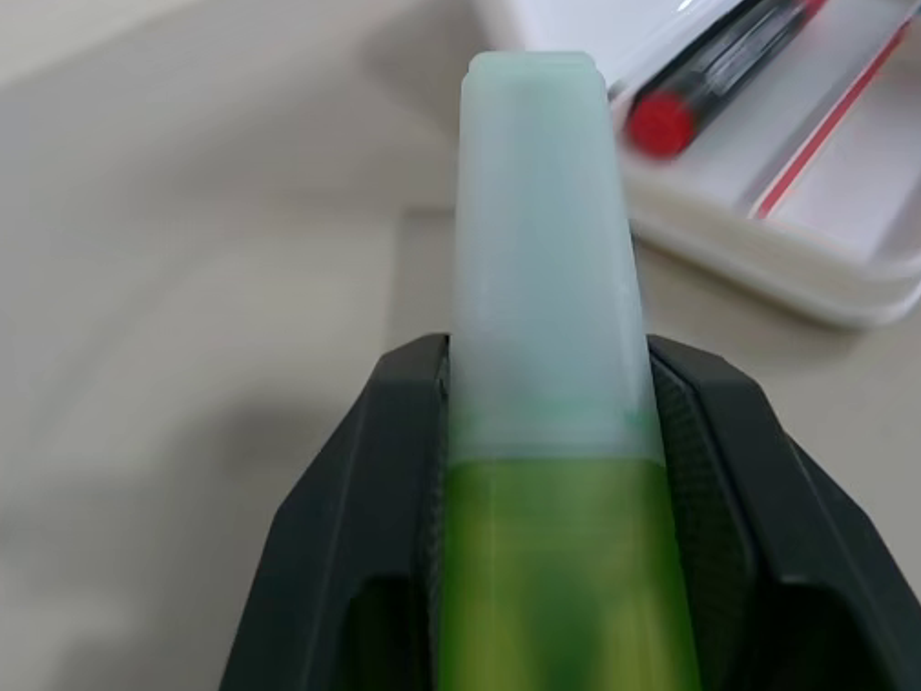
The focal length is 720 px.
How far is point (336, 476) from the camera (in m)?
0.070
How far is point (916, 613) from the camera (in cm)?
6.1
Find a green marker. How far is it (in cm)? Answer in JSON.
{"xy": [566, 642], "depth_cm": 7.2}
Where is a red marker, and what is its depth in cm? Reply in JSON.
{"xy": [684, 101], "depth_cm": 17.8}
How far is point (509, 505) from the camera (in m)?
0.080
